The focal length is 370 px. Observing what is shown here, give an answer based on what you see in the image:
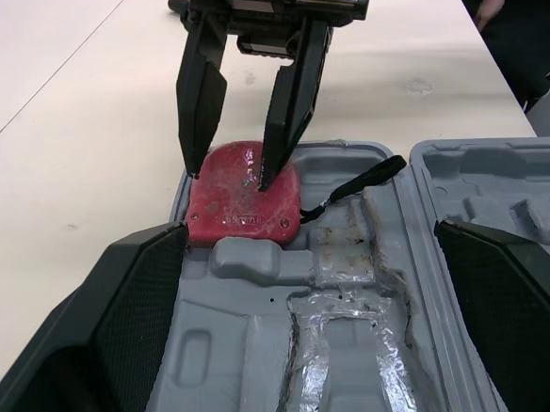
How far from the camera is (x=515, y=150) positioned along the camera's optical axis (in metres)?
0.20

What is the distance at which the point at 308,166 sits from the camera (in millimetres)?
214

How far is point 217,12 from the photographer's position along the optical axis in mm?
157

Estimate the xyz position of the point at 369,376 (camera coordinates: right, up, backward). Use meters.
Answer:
(0.039, -0.071, -0.152)

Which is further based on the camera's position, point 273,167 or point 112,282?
point 273,167

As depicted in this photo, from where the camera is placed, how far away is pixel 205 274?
0.18m

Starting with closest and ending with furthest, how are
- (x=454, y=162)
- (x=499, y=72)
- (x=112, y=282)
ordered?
(x=112, y=282)
(x=454, y=162)
(x=499, y=72)

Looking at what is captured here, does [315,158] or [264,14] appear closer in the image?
[264,14]

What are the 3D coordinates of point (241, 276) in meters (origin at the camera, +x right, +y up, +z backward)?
(-0.016, -0.033, -0.176)

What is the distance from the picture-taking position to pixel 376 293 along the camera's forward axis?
0.17 meters

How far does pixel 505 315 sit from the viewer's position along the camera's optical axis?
0.07 meters

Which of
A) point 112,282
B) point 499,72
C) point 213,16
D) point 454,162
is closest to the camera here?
point 112,282

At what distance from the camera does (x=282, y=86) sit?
145 millimetres

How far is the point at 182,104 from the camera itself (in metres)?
0.16

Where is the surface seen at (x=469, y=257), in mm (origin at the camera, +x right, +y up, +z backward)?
(45, -12, -84)

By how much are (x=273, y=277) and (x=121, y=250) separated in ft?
0.35

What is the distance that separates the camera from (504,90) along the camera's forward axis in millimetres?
287

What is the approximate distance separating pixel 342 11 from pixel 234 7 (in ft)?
0.15

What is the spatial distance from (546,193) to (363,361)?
0.471 ft

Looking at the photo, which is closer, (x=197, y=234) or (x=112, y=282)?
(x=112, y=282)

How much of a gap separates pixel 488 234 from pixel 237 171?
0.15 m

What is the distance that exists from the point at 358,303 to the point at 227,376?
6.5 cm

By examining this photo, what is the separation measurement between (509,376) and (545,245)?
13.8cm
